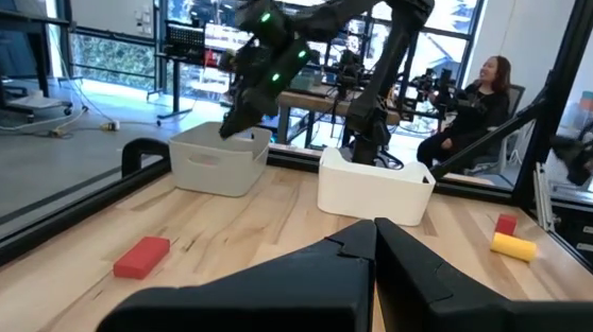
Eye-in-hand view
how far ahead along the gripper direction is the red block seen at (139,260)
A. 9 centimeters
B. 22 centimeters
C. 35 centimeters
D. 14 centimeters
B
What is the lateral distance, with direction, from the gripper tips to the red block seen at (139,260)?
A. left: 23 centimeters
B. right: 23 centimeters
A
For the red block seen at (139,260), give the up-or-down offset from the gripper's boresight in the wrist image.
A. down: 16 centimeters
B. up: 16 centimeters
A
